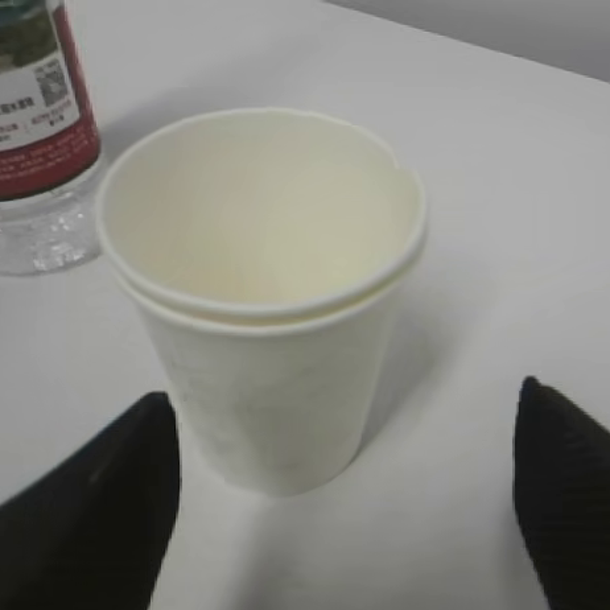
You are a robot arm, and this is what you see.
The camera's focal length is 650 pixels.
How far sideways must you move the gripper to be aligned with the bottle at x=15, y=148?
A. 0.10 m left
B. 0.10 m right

A

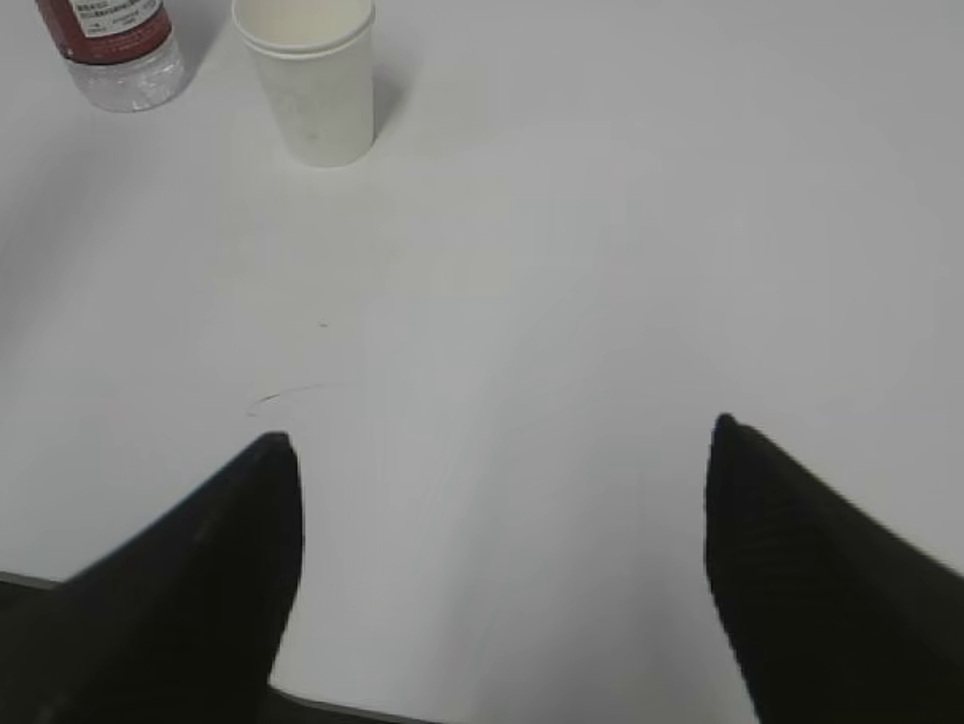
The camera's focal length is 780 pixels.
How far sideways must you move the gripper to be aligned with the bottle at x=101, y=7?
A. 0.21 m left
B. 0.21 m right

A

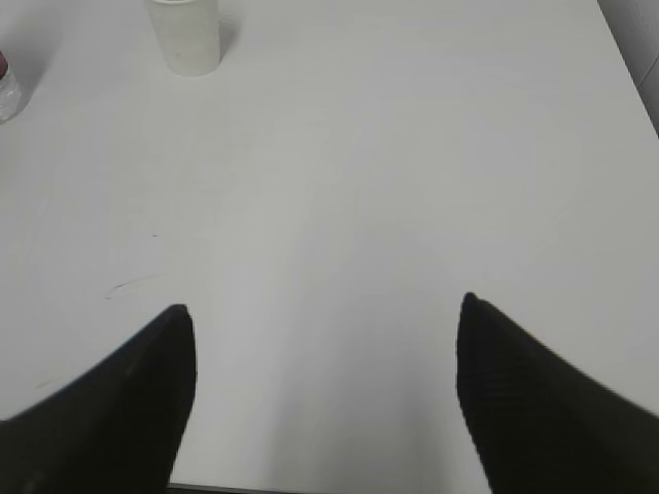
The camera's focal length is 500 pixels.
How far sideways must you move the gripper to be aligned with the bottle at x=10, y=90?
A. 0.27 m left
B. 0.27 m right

A

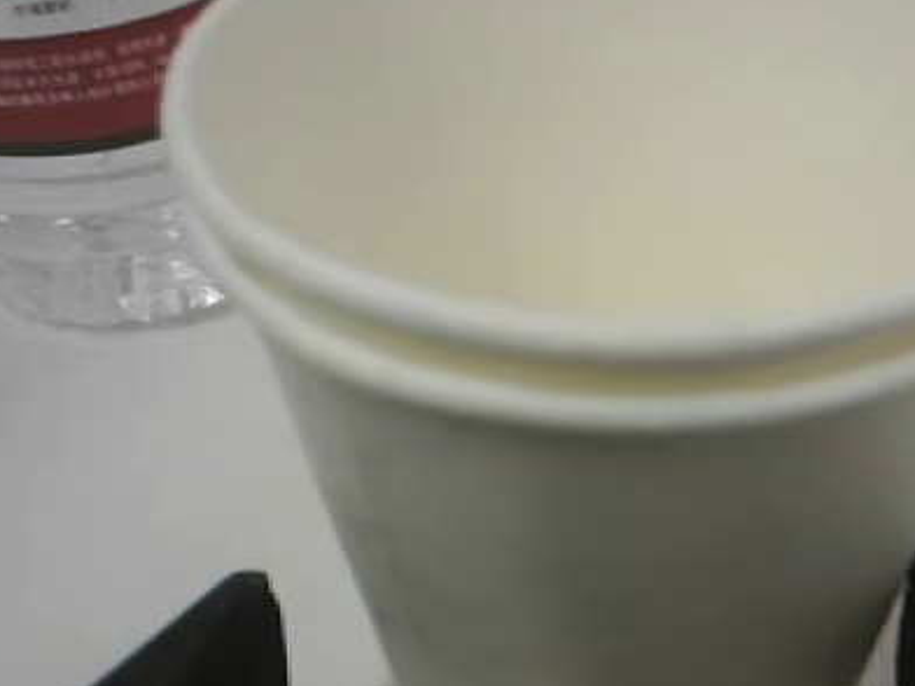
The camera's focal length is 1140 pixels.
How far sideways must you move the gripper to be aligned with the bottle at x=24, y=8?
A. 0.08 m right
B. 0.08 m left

B

